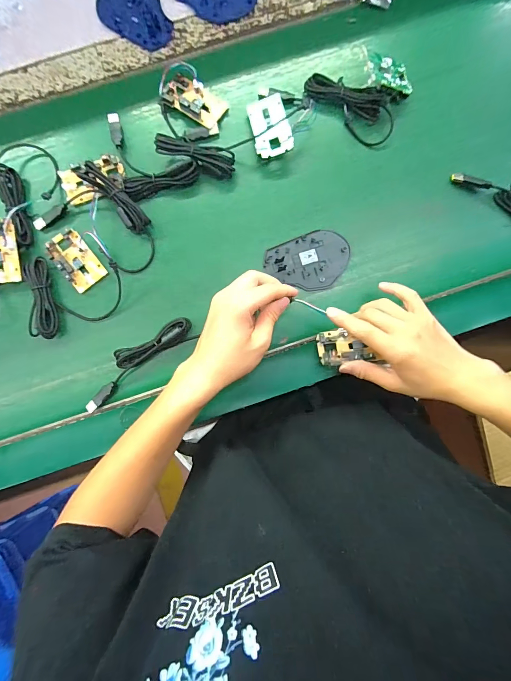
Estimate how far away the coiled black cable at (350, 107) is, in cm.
40.7
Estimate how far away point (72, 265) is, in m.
0.40
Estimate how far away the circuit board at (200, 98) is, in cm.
40.8
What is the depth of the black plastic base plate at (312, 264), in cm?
40.8
